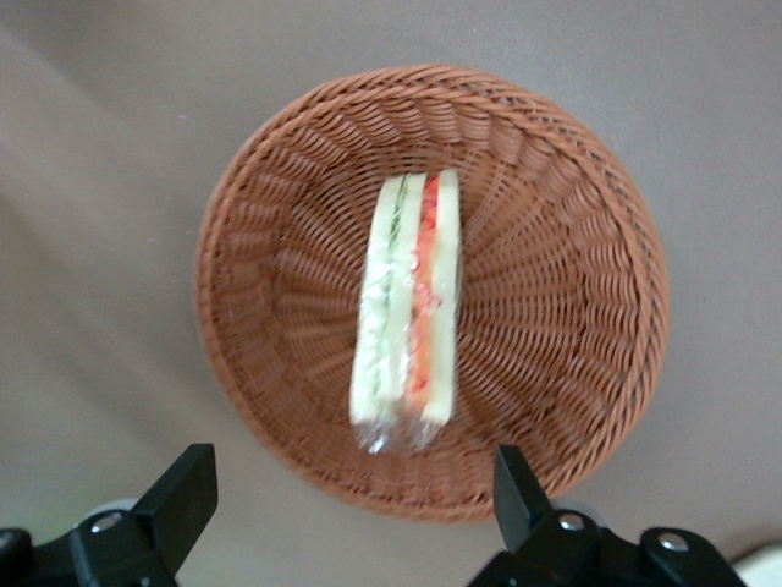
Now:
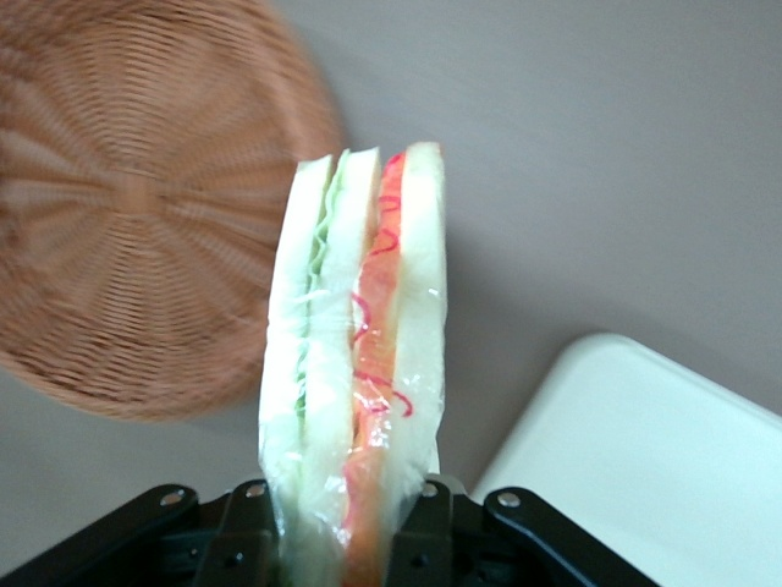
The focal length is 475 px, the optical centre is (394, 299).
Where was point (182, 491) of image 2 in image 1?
on the gripper
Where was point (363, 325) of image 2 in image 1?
moved
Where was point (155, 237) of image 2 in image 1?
hidden
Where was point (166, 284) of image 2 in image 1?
hidden
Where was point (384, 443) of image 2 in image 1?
moved
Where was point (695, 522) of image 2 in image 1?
out of view
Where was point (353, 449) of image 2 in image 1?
moved
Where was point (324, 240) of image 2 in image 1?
moved
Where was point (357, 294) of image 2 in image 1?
moved
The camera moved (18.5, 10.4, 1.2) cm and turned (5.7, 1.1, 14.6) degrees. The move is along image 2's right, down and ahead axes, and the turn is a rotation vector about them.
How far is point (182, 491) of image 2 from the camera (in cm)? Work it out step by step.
Match in image 1: it moves with the camera, so can't triangulate
Depth by eye ≈ 10.3 cm
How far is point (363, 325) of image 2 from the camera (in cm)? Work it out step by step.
Match in image 1: it moved, so can't triangulate
Depth by eye ≈ 11.1 cm
